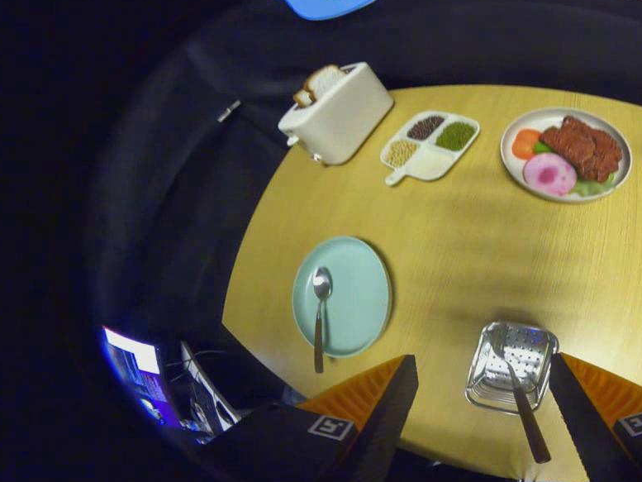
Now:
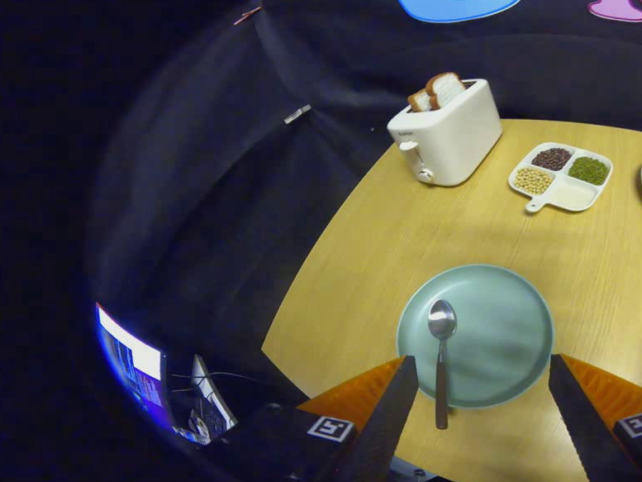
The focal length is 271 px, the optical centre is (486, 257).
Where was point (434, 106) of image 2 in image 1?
[313, 100]
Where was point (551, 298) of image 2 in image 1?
[399, 266]
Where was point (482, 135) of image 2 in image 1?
[365, 114]
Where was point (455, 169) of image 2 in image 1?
[337, 151]
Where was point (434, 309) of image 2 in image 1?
[317, 275]
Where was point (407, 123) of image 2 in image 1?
[289, 122]
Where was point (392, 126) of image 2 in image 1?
[281, 125]
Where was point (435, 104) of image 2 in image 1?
[314, 98]
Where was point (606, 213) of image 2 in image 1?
[461, 180]
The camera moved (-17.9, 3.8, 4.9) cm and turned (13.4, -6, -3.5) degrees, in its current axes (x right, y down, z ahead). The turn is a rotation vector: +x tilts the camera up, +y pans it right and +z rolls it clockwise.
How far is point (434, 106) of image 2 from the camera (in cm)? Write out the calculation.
In image 1: (313, 100)
Lens distortion: too large to triangulate
Depth by eye ≈ 41.0 cm
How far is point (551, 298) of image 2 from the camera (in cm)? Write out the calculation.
In image 1: (399, 266)
Lens distortion: too large to triangulate
Depth by eye ≈ 33.9 cm
